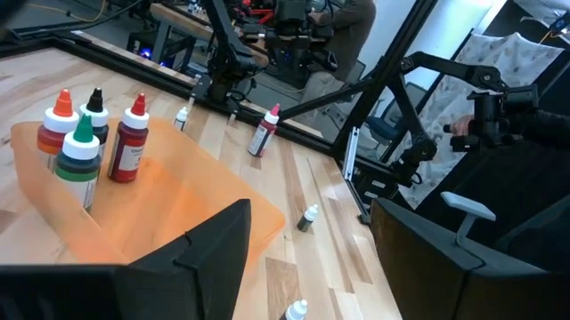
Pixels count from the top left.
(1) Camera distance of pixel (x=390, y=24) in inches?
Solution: 151.4 inches
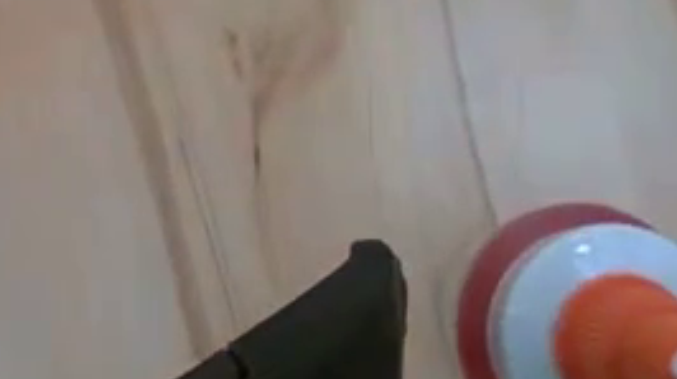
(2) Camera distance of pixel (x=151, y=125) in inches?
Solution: 7.8 inches
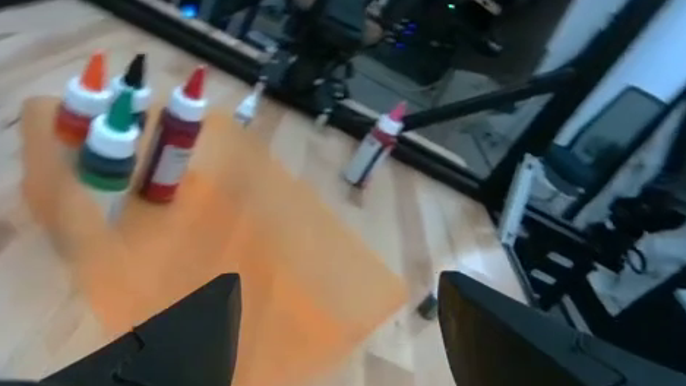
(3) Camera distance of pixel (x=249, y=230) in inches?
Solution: 17.2 inches
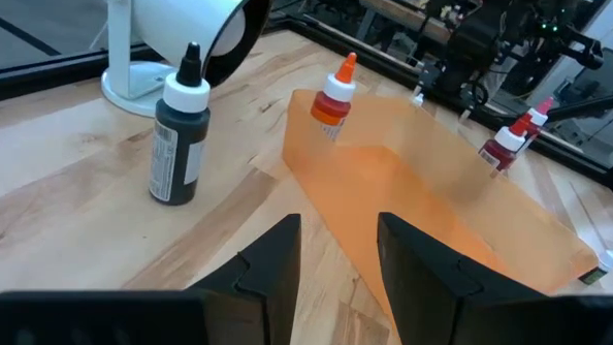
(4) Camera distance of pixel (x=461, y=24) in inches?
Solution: 24.1 inches
